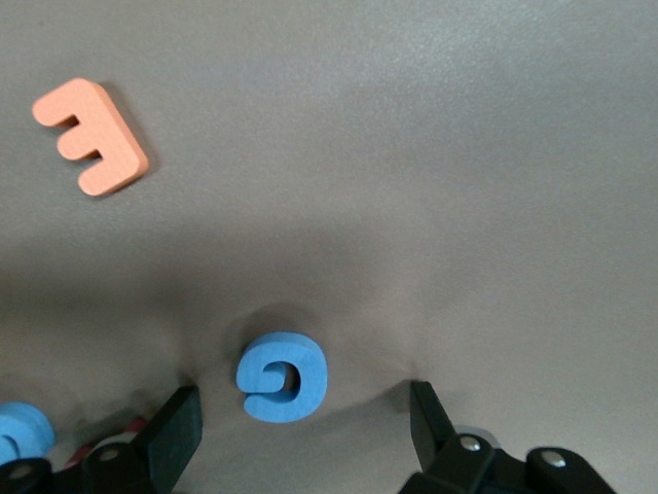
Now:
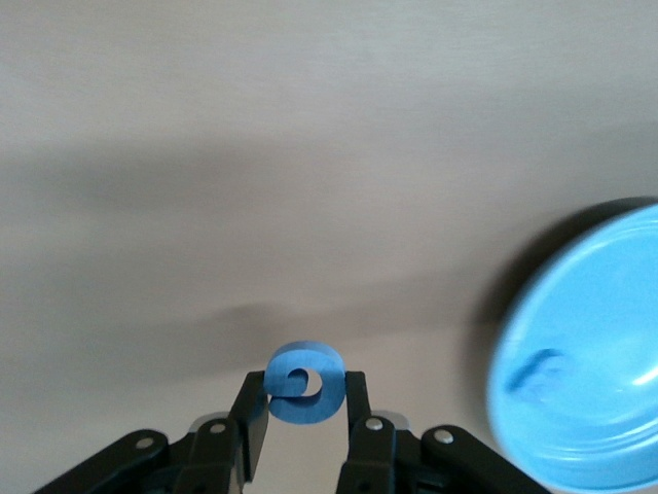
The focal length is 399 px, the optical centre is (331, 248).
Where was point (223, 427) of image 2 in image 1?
on the gripper
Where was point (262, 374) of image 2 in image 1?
on the gripper
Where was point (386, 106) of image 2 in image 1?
out of view
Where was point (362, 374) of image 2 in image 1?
on the gripper
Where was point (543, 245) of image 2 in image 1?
out of view
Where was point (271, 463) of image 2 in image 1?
out of view
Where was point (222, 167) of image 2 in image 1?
out of view
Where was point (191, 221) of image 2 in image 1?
out of view
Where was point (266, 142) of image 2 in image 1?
out of view
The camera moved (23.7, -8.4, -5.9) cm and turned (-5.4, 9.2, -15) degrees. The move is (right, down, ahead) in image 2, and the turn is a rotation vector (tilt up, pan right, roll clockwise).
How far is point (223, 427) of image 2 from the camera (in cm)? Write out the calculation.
Same point in image 1: it moves with the camera, so can't triangulate
Depth ≈ 11.6 cm
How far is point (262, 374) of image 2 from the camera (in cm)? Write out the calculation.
Same point in image 1: it moves with the camera, so can't triangulate
Depth ≈ 15.3 cm
